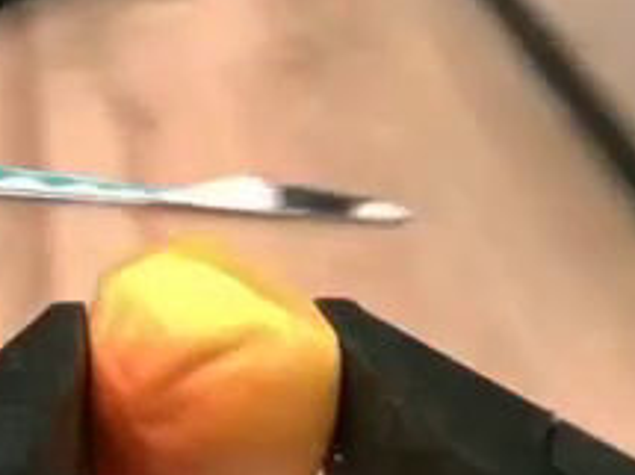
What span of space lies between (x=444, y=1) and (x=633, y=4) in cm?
7.8

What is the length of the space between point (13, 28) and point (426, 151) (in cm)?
27.0

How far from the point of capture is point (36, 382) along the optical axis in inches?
3.15

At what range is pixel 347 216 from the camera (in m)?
0.39

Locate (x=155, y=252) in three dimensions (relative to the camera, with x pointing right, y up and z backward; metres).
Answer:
(-0.017, -0.002, -0.097)

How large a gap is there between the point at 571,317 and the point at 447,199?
6.8 centimetres

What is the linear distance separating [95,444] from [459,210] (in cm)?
30.2

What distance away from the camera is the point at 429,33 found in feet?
1.47

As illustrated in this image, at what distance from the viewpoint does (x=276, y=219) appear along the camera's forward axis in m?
0.40

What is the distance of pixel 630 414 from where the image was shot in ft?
1.05

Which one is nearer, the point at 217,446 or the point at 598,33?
the point at 217,446

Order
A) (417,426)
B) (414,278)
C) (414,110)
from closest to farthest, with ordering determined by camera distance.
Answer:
(417,426) < (414,278) < (414,110)

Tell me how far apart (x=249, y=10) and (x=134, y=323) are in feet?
1.38

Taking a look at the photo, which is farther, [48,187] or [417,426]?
[48,187]

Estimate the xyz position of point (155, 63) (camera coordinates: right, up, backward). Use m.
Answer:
(-0.083, 0.089, -0.482)

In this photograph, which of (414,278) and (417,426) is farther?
(414,278)

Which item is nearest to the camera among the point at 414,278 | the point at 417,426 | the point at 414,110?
the point at 417,426

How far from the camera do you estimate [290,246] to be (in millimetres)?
389

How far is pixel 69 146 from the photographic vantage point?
45.7 cm

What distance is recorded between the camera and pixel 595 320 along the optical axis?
343 millimetres

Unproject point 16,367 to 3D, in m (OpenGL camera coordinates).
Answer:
(-0.027, -0.012, -0.082)

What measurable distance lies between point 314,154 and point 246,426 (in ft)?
1.09

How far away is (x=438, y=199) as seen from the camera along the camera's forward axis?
1.274 feet
